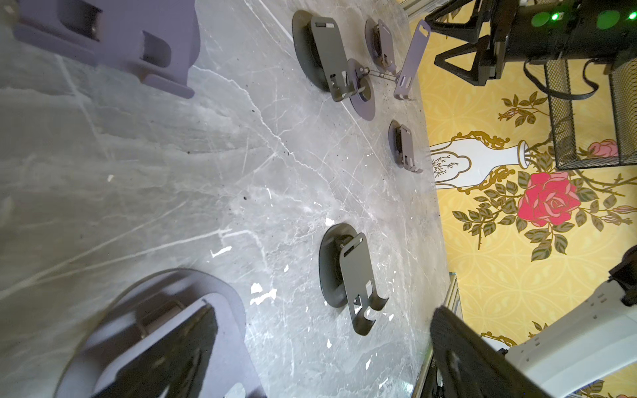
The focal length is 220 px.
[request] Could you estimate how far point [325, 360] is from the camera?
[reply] 214 mm.
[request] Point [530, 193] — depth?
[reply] 554 mm.
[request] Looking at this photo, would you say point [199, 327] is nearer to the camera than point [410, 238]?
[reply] Yes.
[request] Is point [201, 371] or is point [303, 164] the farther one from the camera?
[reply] Point [303, 164].
